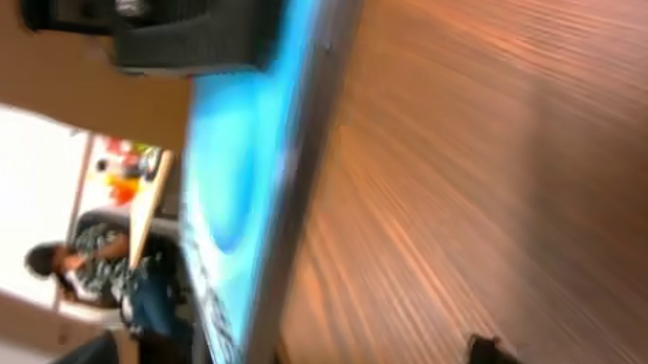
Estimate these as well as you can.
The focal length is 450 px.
### Give me the depth of the point at (65, 201). I need it in centimetres.
~244.7 centimetres.

### Does the gap between the lens and the point at (150, 110) exceed 40 centimetres? True or false?
True.

### depth from camera for the point at (428, 89)
I need it in centimetres.
~34.7 centimetres.

### Depth of the point at (84, 221) from the viewer in centimetres?
~253.5 centimetres.

### What's the additional depth of the point at (381, 59) compared with the point at (318, 8) in centimetres?
~34.8 centimetres.

### Looking at this photo, what's the depth of the point at (440, 56) in centimetres?
~34.3 centimetres.

